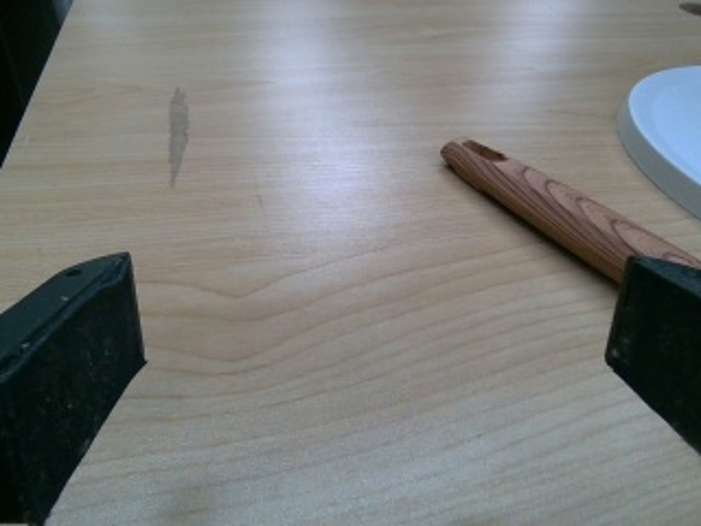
From the lens, the spot at (31, 397) is about 0.059 meters away.
Looking through the camera, the spot at (1, 79) is about 1.001 meters away.
From the lens, the spot at (342, 121) is about 0.247 meters away.
The camera is separated from the spot at (697, 189) by 0.211 meters.
Comparing how far the spot at (581, 242) and the spot at (450, 395) are from the camera, the nearer is the spot at (450, 395).
The distance from the camera to the spot at (645, 20) is 0.417 meters.
